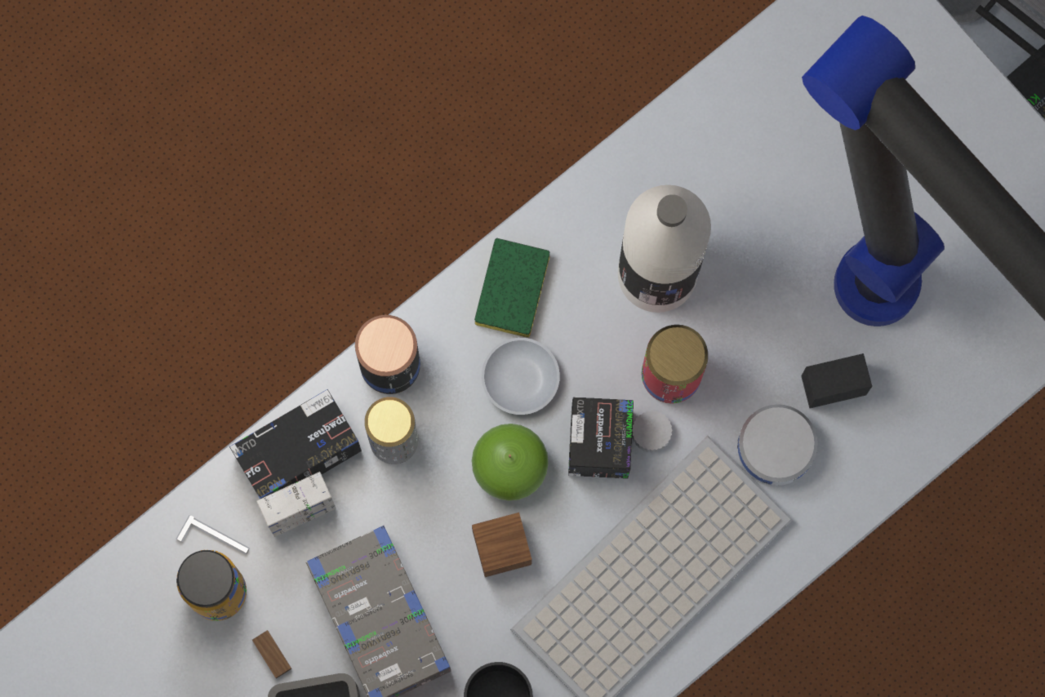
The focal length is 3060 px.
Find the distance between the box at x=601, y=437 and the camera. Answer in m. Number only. 3.27
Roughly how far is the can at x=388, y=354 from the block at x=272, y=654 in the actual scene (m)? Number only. 0.35
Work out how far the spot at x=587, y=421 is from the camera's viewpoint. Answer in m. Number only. 3.27
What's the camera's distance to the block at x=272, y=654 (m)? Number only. 3.28
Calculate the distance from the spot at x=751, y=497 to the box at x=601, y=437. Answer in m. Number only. 0.18
